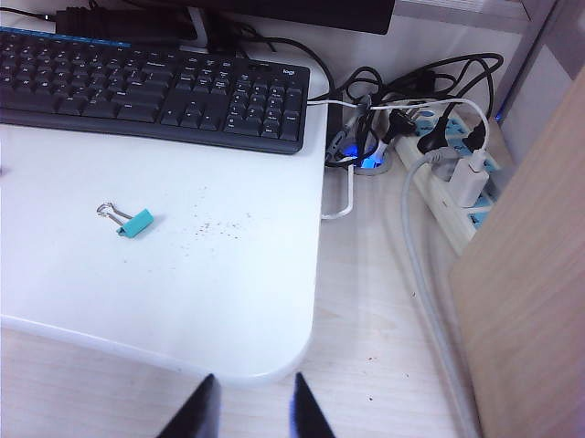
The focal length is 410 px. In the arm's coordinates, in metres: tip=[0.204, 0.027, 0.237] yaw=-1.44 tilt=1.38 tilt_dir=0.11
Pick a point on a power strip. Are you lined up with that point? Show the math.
Power strip: at (460, 223)
Going straight down, the gripper lands: below the image
Offset right in the image ≈ 0.190 m
Offset up in the image ≈ 0.273 m
Image right, in the arm's axes = (cos(yaw), sin(yaw)) = (cos(-1.44), sin(-1.44)) = (0.130, -0.991)
Image up, in the arm's axes = (-sin(yaw), cos(yaw)) = (0.991, 0.130)
Move = offset right × image right + offset up × image up = 0.190 × (0.130, -0.991) + 0.273 × (0.991, 0.130) = (0.295, -0.153) m
Target = tip + move = (0.204, 0.027) + (0.295, -0.153) = (0.499, -0.126) m
Distance to move = √(0.295² + (-0.153)²) = 0.332 m
Lined up (within 0.02 m)? 0.332 ≥ 0.02, so no
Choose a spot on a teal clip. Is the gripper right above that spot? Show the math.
Teal clip: at (143, 219)
Going straight down, the gripper lands: below the image
Offset right in the image ≈ -0.107 m
Offset up in the image ≈ 0.202 m
Image right, in the arm's axes = (cos(yaw), sin(yaw)) = (cos(-1.44), sin(-1.44)) = (0.130, -0.991)
Image up, in the arm's axes = (-sin(yaw), cos(yaw)) = (0.991, 0.130)
Move = offset right × image right + offset up × image up = -0.107 × (0.130, -0.991) + 0.202 × (0.991, 0.130) = (0.186, 0.132) m
Target = tip + move = (0.204, 0.027) + (0.186, 0.132) = (0.390, 0.159) m
Distance to move = √(0.186² + 0.132²) = 0.228 m
Lined up (within 0.02 m)? 0.228 ≥ 0.02, so no
